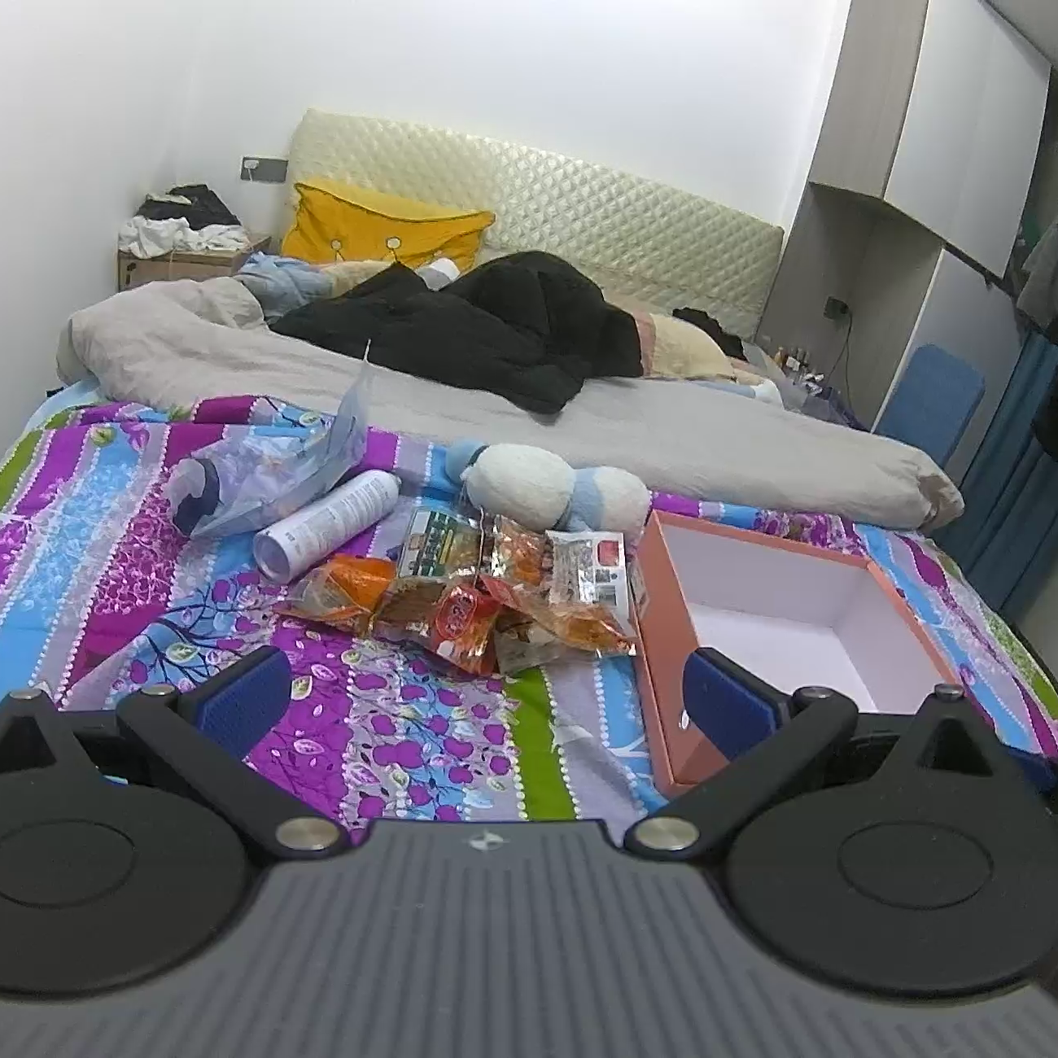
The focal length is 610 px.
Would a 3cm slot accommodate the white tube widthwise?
No
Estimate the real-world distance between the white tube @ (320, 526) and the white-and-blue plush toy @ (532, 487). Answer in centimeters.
24.9cm
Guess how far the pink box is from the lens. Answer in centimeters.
73.1cm
